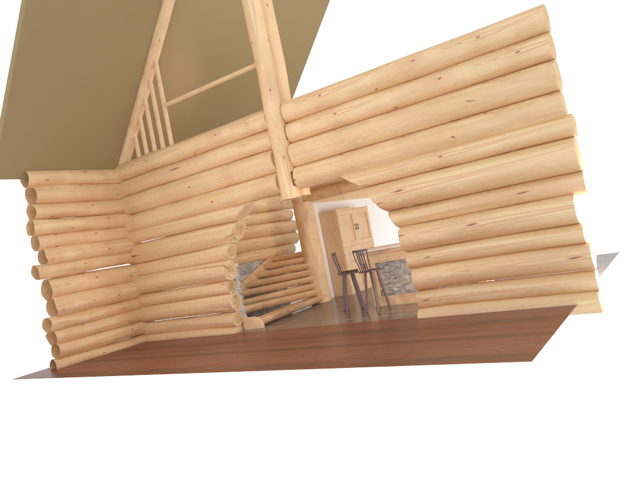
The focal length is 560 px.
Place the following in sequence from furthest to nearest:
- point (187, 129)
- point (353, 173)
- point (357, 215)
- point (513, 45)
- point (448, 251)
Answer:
point (357, 215) → point (187, 129) → point (353, 173) → point (448, 251) → point (513, 45)

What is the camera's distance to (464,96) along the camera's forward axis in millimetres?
8982

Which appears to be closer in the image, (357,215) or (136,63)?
(136,63)

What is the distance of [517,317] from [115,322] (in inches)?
372

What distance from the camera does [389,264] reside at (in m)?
12.0

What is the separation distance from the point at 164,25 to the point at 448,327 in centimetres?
942

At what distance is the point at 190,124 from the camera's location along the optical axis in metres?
15.3

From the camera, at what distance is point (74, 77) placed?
39.1ft

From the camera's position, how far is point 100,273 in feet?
43.8

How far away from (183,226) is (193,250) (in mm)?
601

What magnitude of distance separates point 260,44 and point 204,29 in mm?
3664

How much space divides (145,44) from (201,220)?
14.1 ft

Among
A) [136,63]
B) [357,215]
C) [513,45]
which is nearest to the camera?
[513,45]

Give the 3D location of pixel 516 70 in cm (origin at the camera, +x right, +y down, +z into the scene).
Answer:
(305, -267, 871)

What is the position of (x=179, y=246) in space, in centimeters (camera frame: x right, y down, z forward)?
(-332, 13, 1307)

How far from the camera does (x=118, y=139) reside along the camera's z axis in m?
13.7

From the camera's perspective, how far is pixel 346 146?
10.3m

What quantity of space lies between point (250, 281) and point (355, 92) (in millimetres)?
6568

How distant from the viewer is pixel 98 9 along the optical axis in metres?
11.5

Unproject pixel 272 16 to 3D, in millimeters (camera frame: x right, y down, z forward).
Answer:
(-995, -4602, 11385)

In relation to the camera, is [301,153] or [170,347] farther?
[170,347]

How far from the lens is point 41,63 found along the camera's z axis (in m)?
11.2

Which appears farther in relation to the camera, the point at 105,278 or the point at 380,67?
the point at 105,278
